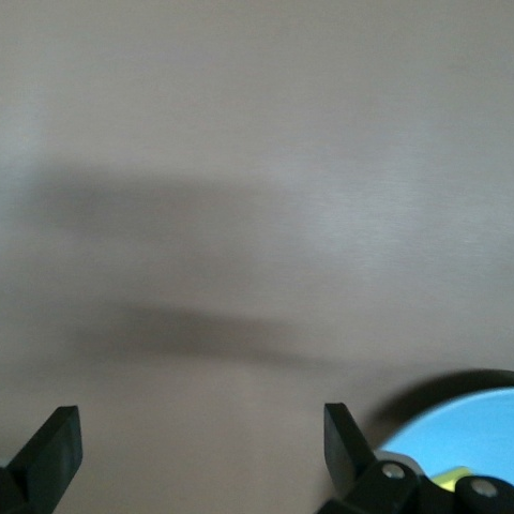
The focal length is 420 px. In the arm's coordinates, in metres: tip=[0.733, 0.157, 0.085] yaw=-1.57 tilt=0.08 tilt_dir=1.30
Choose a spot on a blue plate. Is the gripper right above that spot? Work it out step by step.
Blue plate: at (510, 434)
Where the gripper would land: (221, 343)
Gap right in the image: about 0.169 m
Gap up in the image: about -0.052 m
Image right, in the arm's axes = (cos(yaw), sin(yaw)) = (cos(-1.57), sin(-1.57)) = (0.001, -1.000)
Image up, in the arm's axes = (-sin(yaw), cos(yaw)) = (1.000, 0.001)
Move = gap right * image right + gap up * image up = 0.169 * (0.001, -1.000) + (-0.052) * (1.000, 0.001) = (-0.052, -0.169) m
Target = tip + move = (0.733, 0.157) + (-0.052, -0.169) = (0.681, -0.012) m
Length of the move = sqrt((-0.052)^2 + (-0.169)^2) = 0.177 m
Lined up (within 0.02 m)? 0.177 >= 0.02, so no
